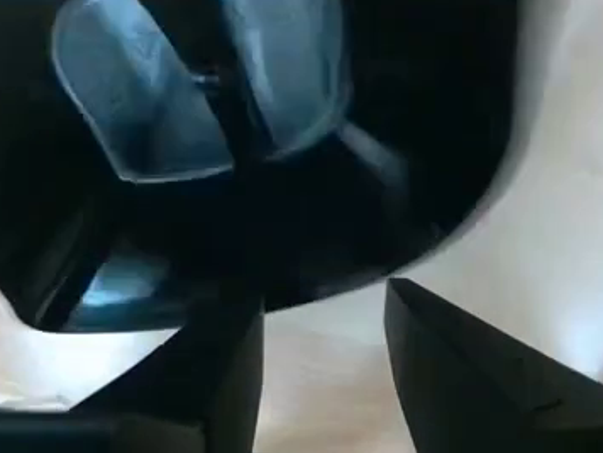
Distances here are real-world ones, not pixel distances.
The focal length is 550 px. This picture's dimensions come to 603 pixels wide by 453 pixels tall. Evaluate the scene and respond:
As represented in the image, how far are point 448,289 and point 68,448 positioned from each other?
117 millimetres

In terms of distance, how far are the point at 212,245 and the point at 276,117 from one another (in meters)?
0.03

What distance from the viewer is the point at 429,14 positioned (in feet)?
0.31

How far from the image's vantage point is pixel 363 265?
0.13m

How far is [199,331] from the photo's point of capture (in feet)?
0.26

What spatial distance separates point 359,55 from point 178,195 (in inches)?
1.82

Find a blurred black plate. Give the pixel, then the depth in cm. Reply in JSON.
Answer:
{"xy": [190, 119], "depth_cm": 10.3}

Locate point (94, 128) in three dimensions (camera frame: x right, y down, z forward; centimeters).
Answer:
(-4.1, -1.9, 10.4)

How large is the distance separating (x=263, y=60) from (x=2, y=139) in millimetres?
54

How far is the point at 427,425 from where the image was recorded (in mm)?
87

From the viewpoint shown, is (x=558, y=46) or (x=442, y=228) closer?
(x=558, y=46)

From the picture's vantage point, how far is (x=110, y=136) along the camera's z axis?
105mm

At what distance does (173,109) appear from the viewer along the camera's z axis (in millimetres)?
102

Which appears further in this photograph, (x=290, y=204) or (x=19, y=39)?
(x=290, y=204)

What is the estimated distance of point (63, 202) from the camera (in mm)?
113

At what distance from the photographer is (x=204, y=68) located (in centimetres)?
9.7

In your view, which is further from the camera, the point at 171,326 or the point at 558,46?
the point at 171,326

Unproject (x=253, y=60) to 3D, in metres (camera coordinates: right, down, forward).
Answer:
(-0.009, -0.030, 0.097)
